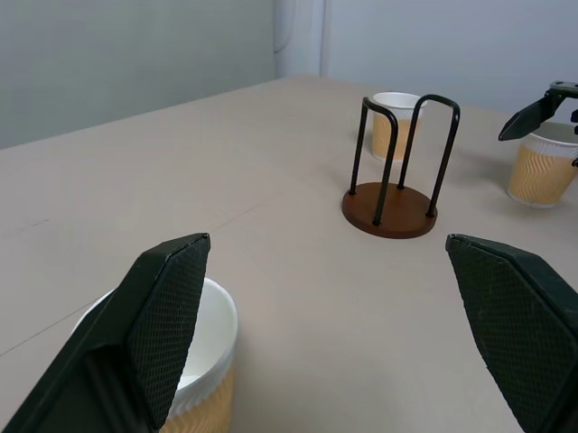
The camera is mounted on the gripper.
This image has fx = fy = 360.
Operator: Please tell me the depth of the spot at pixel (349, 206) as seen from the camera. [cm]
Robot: 37.7 cm
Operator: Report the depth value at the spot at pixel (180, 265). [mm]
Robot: 78 mm
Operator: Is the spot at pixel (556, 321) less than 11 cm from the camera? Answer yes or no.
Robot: Yes
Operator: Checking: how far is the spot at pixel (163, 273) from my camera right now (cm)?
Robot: 7.0 cm
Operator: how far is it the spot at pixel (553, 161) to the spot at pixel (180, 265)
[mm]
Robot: 412 mm
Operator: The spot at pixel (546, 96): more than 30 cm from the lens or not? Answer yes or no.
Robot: Yes
